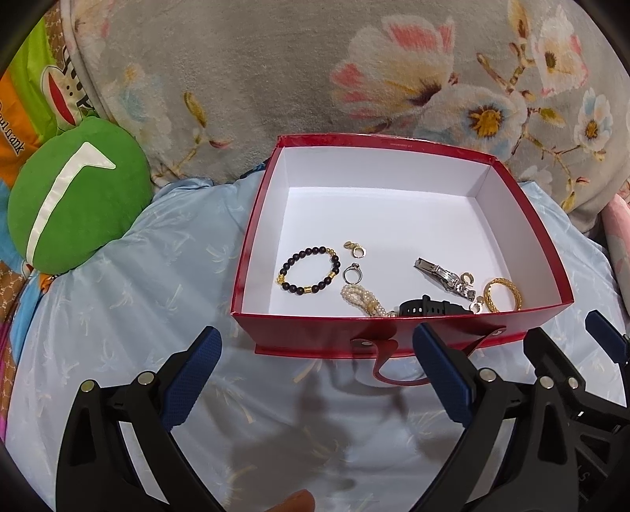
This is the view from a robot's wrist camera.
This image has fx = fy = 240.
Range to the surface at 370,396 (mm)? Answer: 186 mm
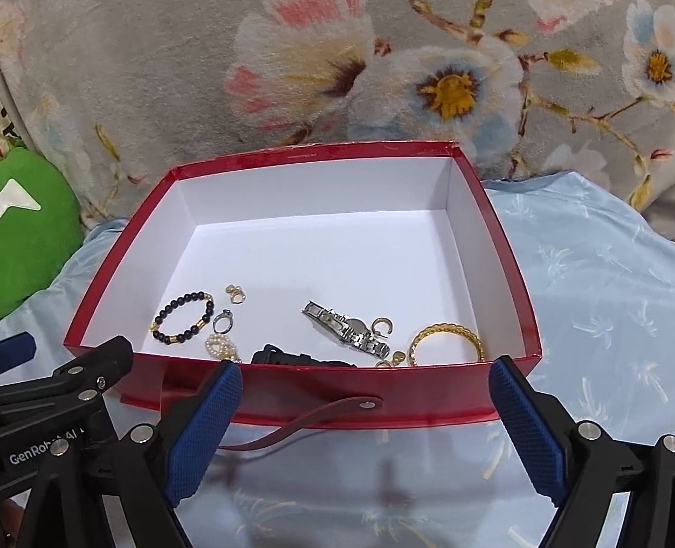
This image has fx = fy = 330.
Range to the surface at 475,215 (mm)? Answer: 267 mm
